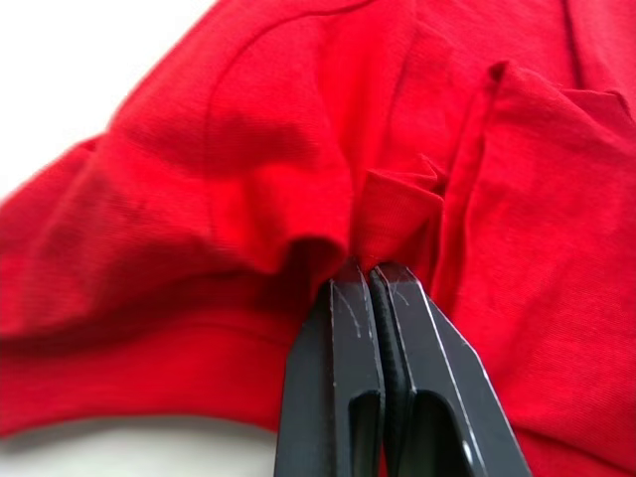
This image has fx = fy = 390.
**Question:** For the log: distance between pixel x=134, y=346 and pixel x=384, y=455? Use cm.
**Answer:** 5.8 cm or so.

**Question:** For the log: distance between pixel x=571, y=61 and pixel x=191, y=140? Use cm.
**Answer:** 15.1 cm or so.

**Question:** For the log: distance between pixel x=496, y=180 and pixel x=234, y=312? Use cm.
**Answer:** 8.0 cm or so.

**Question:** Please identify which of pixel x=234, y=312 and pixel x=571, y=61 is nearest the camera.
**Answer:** That's pixel x=234, y=312.

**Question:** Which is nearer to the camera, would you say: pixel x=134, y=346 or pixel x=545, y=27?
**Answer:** It looks like pixel x=134, y=346 is nearer.

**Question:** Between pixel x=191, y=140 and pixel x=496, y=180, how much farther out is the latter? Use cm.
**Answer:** That's about 3.0 cm.

